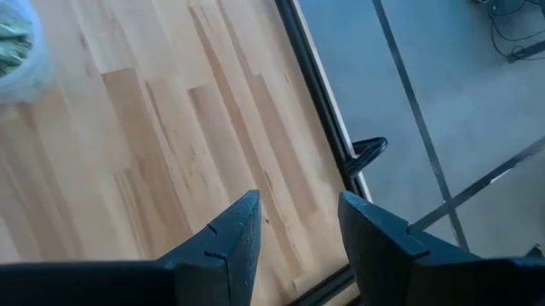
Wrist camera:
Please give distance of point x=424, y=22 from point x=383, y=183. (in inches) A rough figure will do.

About 49 in apart.

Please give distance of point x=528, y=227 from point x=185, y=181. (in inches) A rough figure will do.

About 114 in apart.

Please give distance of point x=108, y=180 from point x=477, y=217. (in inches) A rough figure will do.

About 93 in apart.

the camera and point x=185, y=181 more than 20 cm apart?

yes

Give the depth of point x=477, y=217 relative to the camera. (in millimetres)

1967 mm or so.

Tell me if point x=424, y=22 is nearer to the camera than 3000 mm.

yes

